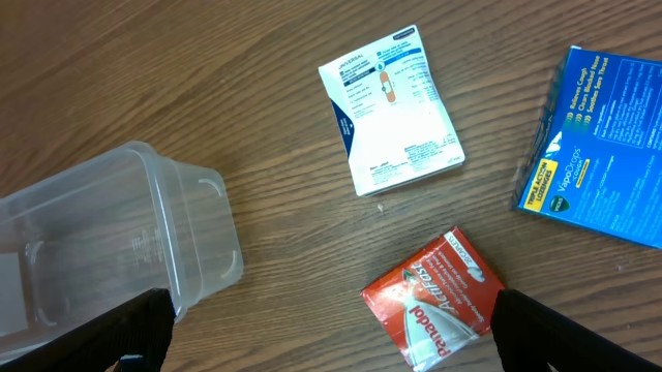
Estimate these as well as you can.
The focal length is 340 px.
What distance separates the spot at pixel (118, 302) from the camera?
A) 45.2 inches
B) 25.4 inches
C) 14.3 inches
C
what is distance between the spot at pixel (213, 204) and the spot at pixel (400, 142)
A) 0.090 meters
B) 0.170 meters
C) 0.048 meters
B
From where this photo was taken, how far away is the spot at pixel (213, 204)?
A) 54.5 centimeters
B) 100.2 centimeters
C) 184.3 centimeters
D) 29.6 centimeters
D
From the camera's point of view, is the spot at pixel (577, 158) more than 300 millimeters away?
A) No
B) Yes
A
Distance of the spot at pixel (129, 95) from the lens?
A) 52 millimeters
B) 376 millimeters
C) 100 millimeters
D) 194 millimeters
B
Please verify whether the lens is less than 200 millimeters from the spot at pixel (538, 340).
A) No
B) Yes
B
